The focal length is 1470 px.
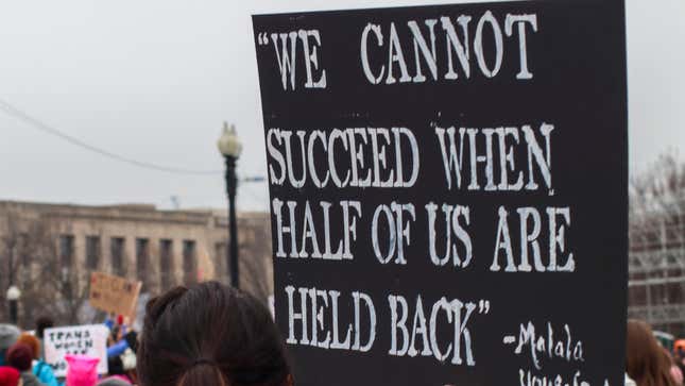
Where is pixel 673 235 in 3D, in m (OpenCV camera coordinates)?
(14.22, 1.82, 62.94)

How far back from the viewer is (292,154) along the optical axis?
4508 mm

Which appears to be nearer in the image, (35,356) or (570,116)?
(570,116)

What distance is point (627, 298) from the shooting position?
148 inches

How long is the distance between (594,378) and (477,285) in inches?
17.9

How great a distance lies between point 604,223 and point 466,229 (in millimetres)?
439

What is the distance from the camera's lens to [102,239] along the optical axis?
74.3 metres

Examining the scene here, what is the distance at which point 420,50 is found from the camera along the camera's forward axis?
4285 mm

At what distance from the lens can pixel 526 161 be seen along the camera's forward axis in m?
4.07

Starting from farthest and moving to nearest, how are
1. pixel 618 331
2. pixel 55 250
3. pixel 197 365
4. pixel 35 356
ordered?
1. pixel 55 250
2. pixel 35 356
3. pixel 618 331
4. pixel 197 365

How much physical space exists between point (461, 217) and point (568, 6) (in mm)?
669

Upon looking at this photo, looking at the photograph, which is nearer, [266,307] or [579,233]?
[266,307]

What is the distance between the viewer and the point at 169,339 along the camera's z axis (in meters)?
2.94

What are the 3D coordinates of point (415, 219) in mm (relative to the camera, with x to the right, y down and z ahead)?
(214, 78, 4285)

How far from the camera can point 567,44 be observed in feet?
13.1

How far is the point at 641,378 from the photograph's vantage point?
585cm

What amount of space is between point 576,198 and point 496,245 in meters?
0.30

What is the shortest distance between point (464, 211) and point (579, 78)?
519 millimetres

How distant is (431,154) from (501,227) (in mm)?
307

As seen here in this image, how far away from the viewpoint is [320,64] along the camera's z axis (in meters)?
4.48

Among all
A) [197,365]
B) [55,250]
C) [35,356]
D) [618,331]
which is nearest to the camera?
[197,365]

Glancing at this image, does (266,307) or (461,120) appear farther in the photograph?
(461,120)

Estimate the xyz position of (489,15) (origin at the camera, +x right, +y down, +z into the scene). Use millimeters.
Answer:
(413, -499, 4129)
